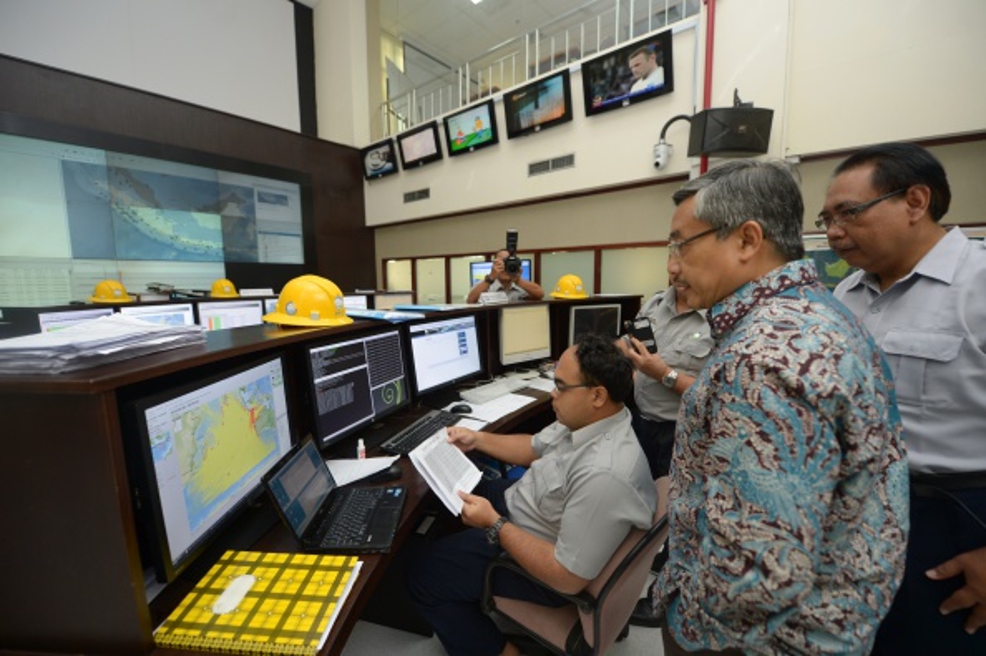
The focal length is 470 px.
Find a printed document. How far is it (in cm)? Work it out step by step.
Pixel: (445, 469)
Edges: (427, 439), (460, 512)
Size in the image = √((460 − 427)² + (512 − 439)²) = 80 px
Physical size ≈ 25.6 cm
Distance = focal length × physical size / size in the image = 470 × 25.6 / 80 = 150.4 cm
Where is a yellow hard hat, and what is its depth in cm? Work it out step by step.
Pixel: (309, 303)
Edges: (264, 314), (342, 301)
Size in the image = √((342 − 264)² + (314 − 301)²) = 79 px
Physical size ≈ 24.7 cm
Distance = focal length × physical size / size in the image = 470 × 24.7 / 79 = 146.9 cm
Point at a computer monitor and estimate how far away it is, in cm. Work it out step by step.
Pixel: (205, 457)
Edges: (145, 563), (268, 357)
Size in the image = √((268 − 145)² + (563 − 357)²) = 240 px
Physical size ≈ 52.6 cm
Distance = focal length × physical size / size in the image = 470 × 52.6 / 240 = 103.0 cm
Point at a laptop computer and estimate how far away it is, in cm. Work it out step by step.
Pixel: (331, 505)
Edges: (266, 474), (392, 537)
Size in the image = √((392 − 266)² + (537 − 474)²) = 141 px
Physical size ≈ 35.1 cm
Distance = focal length × physical size / size in the image = 470 × 35.1 / 141 = 117.0 cm
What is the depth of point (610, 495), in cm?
119.8
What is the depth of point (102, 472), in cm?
80.2
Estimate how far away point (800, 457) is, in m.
0.73
